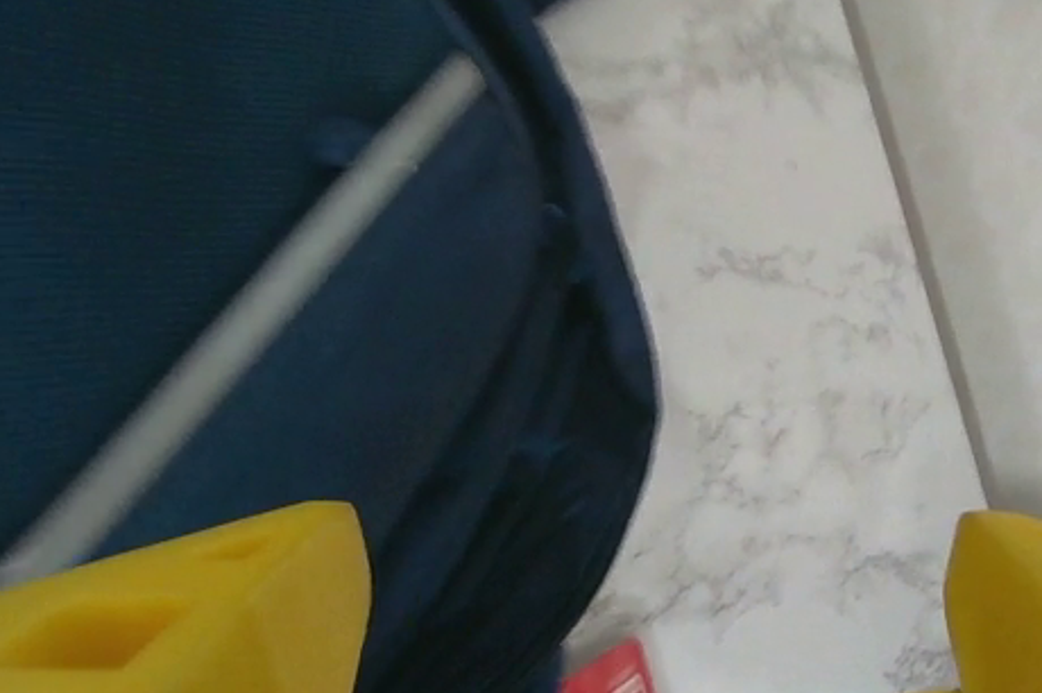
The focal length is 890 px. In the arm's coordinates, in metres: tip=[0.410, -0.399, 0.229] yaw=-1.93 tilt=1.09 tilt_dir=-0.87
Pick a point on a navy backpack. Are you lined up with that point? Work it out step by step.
Navy backpack: at (272, 232)
Where the gripper would land if lowered straight down: (222, 579)
Gap right in the picture ≈ -0.002 m
Gap up in the picture ≈ 0.083 m
Picture right, in the arm's axes = (cos(yaw), sin(yaw)) = (cos(-1.93), sin(-1.93)) = (-0.352, -0.936)
Picture up, in the arm's axes = (-sin(yaw), cos(yaw)) = (0.936, -0.352)
Move = gap right × picture right + gap up × picture up = -0.002 × (-0.352, -0.936) + 0.083 × (0.936, -0.352) = (0.078, -0.027) m
Target = tip + move = (0.410, -0.399) + (0.078, -0.027) = (0.488, -0.426) m
Distance to move = √(0.078² + (-0.027)²) = 0.083 m
Lined up (within 0.02 m)? 0.083 ≥ 0.02, so no
